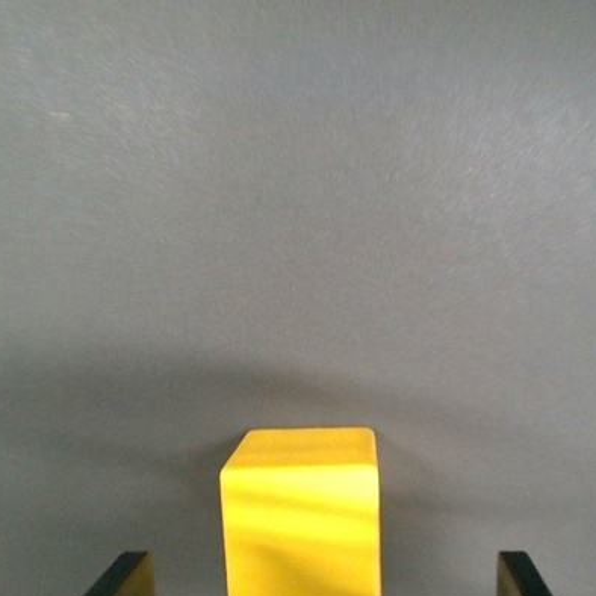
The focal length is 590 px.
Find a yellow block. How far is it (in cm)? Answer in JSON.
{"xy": [298, 487], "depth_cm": 17.8}
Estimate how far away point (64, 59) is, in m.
0.209
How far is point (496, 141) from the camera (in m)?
0.214
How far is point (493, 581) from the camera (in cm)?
23.7
